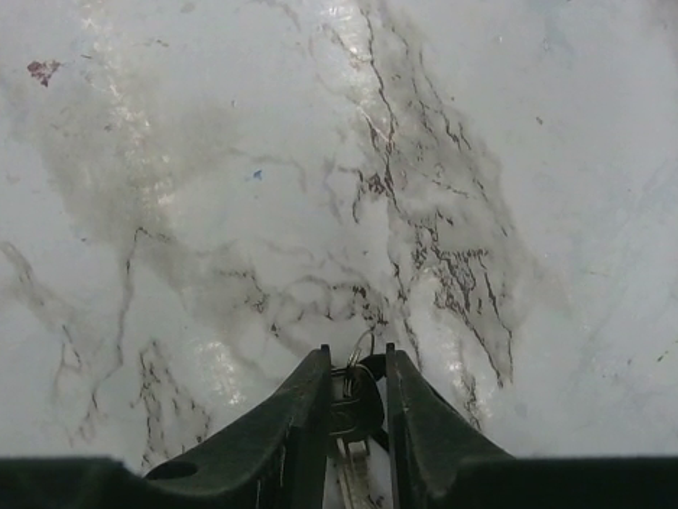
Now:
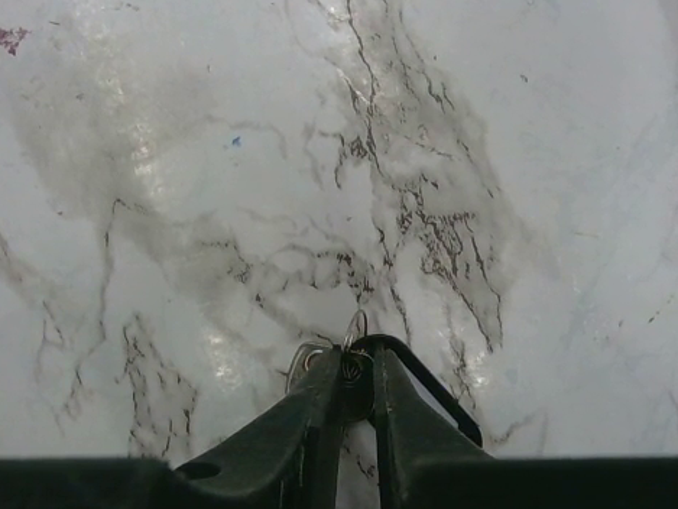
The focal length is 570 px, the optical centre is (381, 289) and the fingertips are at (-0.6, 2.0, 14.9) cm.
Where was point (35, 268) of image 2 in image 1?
[56, 292]
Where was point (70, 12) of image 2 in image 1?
[102, 46]
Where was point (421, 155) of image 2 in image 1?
[437, 192]
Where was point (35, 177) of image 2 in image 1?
[61, 203]
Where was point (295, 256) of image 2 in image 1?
[311, 287]
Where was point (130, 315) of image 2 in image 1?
[147, 341]
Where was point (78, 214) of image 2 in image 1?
[101, 241]
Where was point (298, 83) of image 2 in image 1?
[319, 119]
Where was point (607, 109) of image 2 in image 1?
[620, 152]
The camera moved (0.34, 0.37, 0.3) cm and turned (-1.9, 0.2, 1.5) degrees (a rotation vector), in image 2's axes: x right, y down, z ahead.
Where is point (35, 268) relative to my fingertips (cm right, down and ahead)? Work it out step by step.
Match in image 1: (56, 292)
Lens distortion: small
Without the rotation = (56, 292) rotated by (1.9, -0.2, -1.5) degrees = (53, 282)
Parallax in x = 53 − 35 = 18 px
Pixels from centre = 53 − 381 = -328 px
Depth = (focal length × move right − pixels from centre × move ahead) / parallax = (570 × 0.34 − (-328) × 0.3) / 18 = (193.8 − (-98.4)) / 18 = 292.2 / 18 = 16.2 cm
Right of the camera ≈ -10.0 cm
Down from the camera ≈ -0.6 cm
Offset = (right, down, depth) − fingertips = (-10.0, -0.6, 16.2) − (-0.6, 2.0, 14.9) = (-9.4, -2.6, 1.3) cm
Between the fingers? no
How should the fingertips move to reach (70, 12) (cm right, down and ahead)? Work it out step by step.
Match in image 1: (102, 46)
Lens distortion: small
Without the rotation = (102, 46) rotated by (1.9, -0.2, -1.5) degrees = (89, 30)
Parallax in x = 89 − 70 = 19 px
Pixels from centre = 89 − 381 = -292 px
Depth = (focal length × move right − pixels from centre × move ahead) / parallax = (570 × 0.34 − (-292) × 0.3) / 19 = (193.8 − (-87.6)) / 19 = 281.4 / 19 = 14.8 cm
Right of the camera ≈ -8.2 cm
Down from the camera ≈ -7.3 cm
Offset = (right, down, depth) − fingertips = (-8.2, -7.3, 14.8) − (-0.6, 2.0, 14.9) = (-7.6, -9.3, -0.1) cm
Between the fingers? no
